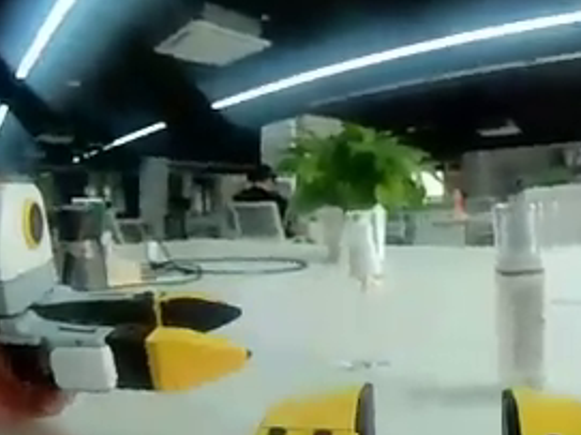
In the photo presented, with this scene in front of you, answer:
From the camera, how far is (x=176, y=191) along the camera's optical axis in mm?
5709

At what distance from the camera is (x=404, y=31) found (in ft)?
12.671

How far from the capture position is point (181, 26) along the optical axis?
13.153 feet

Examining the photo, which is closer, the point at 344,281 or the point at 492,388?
the point at 492,388

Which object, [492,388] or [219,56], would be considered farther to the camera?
[219,56]

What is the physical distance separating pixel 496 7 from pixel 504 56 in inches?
38.69

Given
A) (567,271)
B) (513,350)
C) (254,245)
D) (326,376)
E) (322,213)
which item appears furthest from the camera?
(254,245)

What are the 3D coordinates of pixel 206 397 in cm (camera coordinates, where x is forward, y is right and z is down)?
(30.5, -6.7, 12.5)

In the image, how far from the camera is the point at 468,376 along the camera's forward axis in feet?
0.970

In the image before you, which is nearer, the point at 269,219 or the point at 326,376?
the point at 326,376

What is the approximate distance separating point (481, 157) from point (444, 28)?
1.878 m

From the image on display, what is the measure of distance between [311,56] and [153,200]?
2.764 meters

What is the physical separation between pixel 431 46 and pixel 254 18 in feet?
5.572

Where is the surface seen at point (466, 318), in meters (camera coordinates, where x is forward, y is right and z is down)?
(0.458, 0.184, 0.113)

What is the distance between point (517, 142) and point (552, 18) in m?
1.995

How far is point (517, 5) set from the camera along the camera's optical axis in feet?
10.393

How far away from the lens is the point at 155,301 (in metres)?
0.292

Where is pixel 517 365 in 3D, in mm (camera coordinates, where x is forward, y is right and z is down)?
(249, 135, 97)

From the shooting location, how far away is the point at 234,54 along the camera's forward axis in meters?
4.414

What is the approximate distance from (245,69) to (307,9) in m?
1.339

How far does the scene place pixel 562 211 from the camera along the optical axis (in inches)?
44.09

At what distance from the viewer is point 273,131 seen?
18.664ft

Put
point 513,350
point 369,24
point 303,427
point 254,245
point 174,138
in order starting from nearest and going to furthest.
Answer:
point 303,427 < point 513,350 < point 254,245 < point 369,24 < point 174,138
